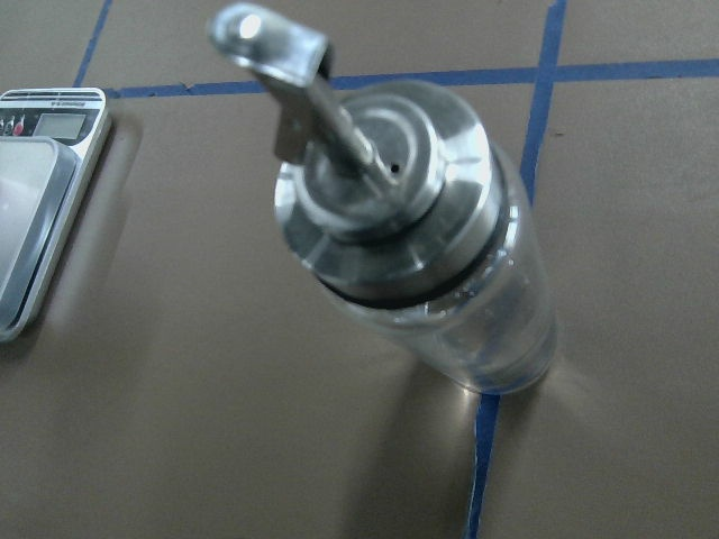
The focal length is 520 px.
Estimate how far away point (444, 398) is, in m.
0.257
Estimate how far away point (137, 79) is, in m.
0.425
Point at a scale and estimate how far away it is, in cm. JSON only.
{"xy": [53, 128], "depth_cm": 41.2}
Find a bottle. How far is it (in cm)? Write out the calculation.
Pixel: (400, 207)
Edge pixels: (296, 255), (480, 122)
Size in pixels = sqrt((480 - 296)^2 + (255 - 122)^2) = 227 px
Actual size: about 5.0 cm
Distance = focal length * actual size / size in pixels = 520 * 5.0 / 227 = 11.5 cm
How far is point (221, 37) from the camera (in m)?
0.083
